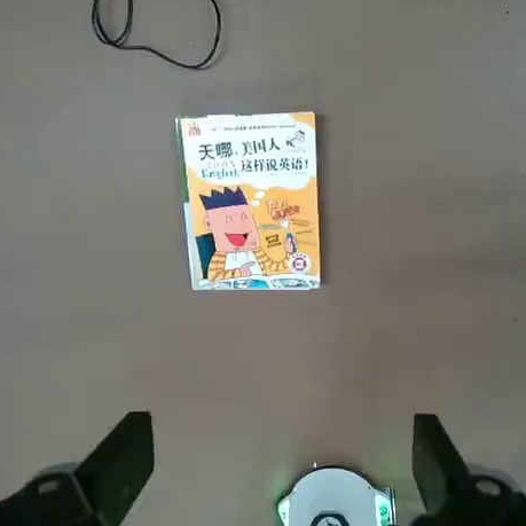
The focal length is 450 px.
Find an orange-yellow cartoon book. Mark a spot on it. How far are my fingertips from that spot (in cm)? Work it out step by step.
Where the fingertips would meet: pixel (285, 420), depth ≈ 15.6 cm
Orange-yellow cartoon book: pixel (250, 165), depth ≈ 58.6 cm
Ahead = object depth − fingertip depth = 58.6 − 15.6 = 43.0 cm
Right of the fingertips ≈ -6.9 cm
Down from the fingertips ≈ -19.6 cm
Straight-line distance = √(ahead² + right² + down²) = √(43.0² + (-6.9)² + (-19.6)²) = 47.8 cm
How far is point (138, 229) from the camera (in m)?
0.646
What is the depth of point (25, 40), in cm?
58.4
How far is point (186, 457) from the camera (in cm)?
75.5
